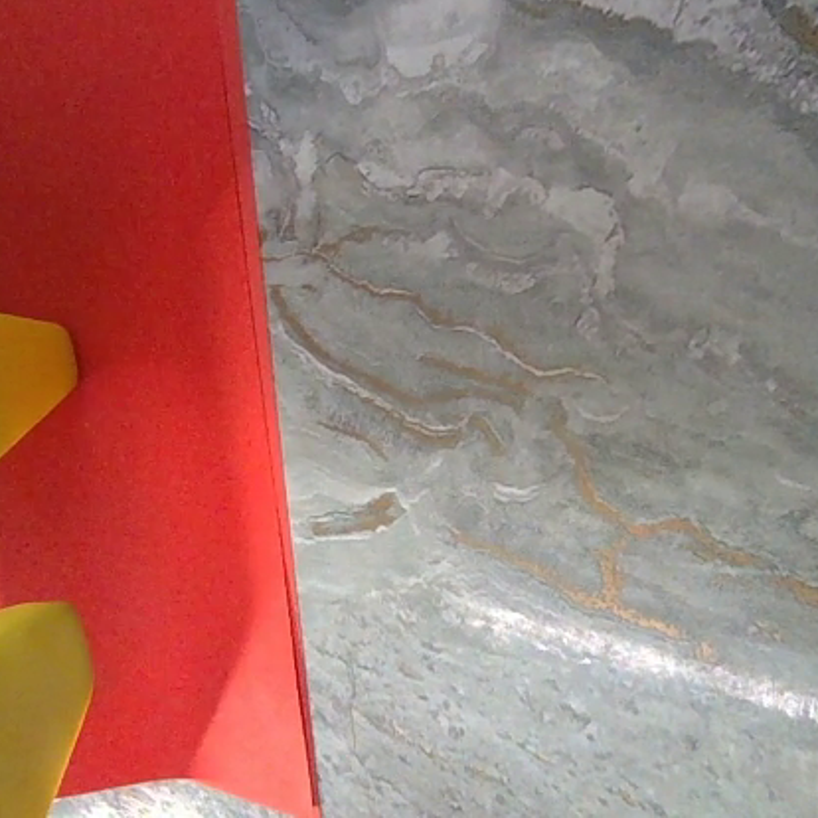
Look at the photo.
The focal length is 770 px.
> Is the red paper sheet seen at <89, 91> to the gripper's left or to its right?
left
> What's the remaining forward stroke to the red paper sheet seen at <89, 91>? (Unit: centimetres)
12.5 centimetres
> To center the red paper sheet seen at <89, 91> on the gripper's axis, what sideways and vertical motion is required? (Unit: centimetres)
left 9.0 centimetres / up 4.8 centimetres
